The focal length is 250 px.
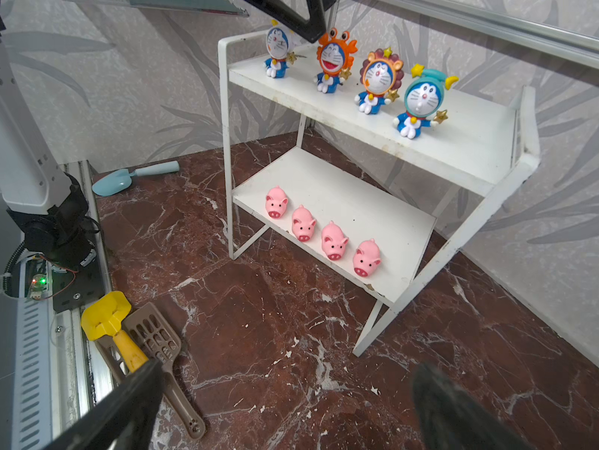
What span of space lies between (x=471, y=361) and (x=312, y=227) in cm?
37.5

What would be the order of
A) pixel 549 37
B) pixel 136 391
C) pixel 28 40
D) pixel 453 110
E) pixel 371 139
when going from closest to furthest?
1. pixel 136 391
2. pixel 371 139
3. pixel 453 110
4. pixel 549 37
5. pixel 28 40

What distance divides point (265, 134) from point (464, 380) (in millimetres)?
839

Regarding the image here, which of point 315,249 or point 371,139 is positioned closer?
point 371,139

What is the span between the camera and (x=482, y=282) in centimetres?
58.4

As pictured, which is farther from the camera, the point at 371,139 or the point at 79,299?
the point at 79,299

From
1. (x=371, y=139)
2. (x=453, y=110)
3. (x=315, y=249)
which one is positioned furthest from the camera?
(x=315, y=249)

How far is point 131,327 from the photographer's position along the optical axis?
0.380 m

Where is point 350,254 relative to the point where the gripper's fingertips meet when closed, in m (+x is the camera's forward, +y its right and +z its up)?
(0.262, 0.076, 0.013)

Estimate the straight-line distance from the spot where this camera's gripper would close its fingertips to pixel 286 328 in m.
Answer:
0.368

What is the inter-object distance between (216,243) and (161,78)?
44.1cm

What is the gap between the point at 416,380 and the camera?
93 millimetres

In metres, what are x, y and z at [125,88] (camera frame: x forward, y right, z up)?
(0.599, -0.431, 0.316)

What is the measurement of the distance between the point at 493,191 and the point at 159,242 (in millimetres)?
544

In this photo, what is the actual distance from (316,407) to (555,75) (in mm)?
648

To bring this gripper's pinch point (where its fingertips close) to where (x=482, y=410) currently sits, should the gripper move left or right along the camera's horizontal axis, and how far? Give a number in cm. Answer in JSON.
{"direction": "right", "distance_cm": 5.7}

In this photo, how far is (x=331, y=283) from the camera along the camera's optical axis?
1.694 ft

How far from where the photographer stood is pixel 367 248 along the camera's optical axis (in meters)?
0.332

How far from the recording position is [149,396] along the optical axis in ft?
0.269

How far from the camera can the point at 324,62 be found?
25.4 cm

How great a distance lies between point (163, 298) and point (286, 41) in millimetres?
417

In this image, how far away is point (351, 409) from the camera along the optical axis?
38.0 centimetres

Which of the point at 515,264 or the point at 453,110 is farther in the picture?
the point at 515,264

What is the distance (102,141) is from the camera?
0.635 m

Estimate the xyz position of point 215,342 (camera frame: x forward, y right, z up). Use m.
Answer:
(0.405, -0.139, -0.181)

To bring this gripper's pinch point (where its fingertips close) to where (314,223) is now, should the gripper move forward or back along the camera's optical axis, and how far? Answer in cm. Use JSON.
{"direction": "forward", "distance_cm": 25.8}

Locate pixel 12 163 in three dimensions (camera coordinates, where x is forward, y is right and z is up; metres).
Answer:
(0.283, -0.347, 0.070)
